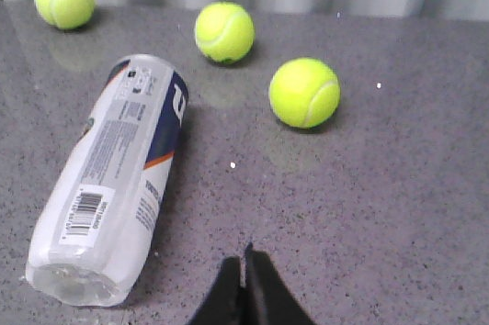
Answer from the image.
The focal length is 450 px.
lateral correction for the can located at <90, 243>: left
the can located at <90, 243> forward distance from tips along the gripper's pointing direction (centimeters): 14
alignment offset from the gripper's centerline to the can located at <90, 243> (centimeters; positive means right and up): [-9, -7]
